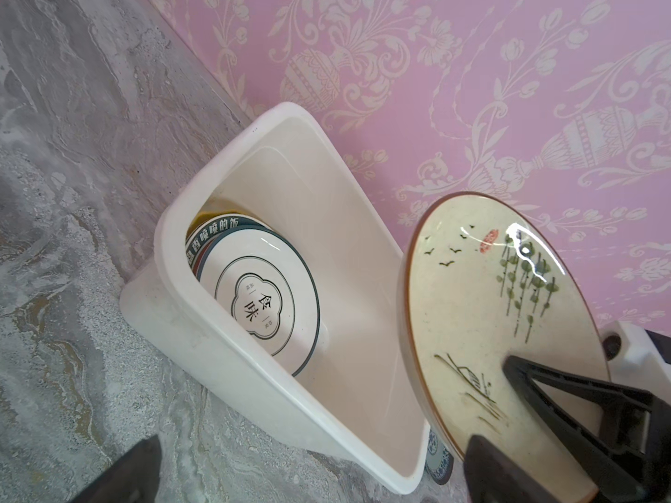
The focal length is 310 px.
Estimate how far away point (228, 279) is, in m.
0.360
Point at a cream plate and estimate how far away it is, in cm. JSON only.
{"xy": [491, 297], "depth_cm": 22.4}
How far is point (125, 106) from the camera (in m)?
0.369
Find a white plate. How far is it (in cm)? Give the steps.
Position in the image: (255, 276)
Endpoints: (217, 237), (317, 336)
Apparent span = √((317 − 217)² + (336 − 237)²) = 141 px
True span ≈ 17.6 cm
Distance = focal length × true span ÷ apparent span = 310 × 17.6 ÷ 141 = 38.7 cm
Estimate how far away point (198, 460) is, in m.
0.336
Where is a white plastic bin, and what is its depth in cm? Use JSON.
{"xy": [274, 159], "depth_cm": 34.6}
